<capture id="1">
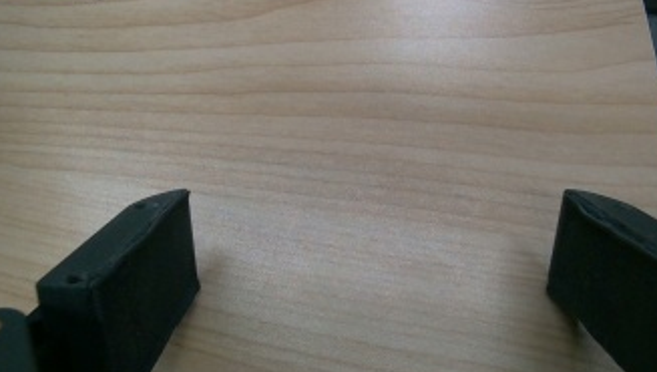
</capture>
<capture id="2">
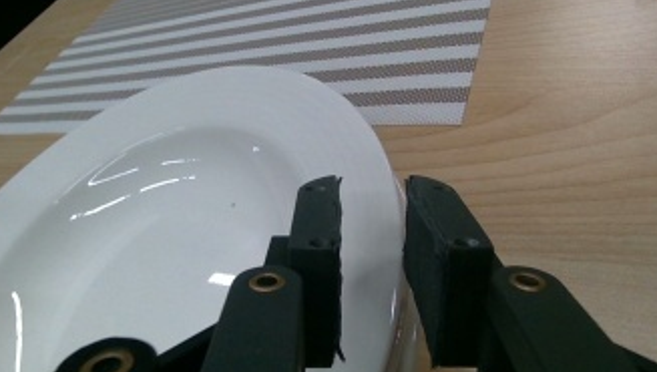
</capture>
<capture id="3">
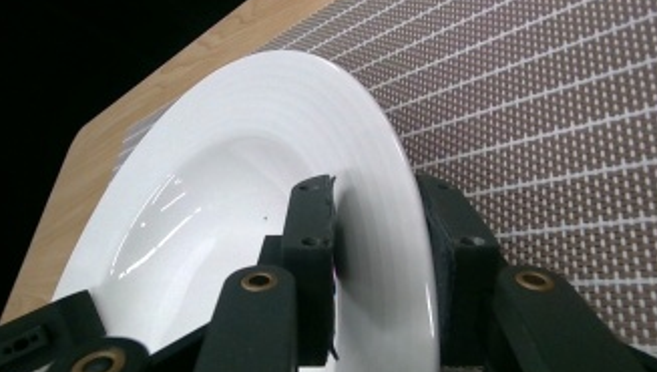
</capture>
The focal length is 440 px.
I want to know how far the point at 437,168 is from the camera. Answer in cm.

13.2

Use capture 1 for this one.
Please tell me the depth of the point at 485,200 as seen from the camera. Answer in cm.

11.1

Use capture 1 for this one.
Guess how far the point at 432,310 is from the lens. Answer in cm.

9.8

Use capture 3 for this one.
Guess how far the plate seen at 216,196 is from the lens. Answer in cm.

18.4

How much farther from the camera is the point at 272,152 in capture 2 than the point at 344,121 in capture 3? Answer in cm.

6.7

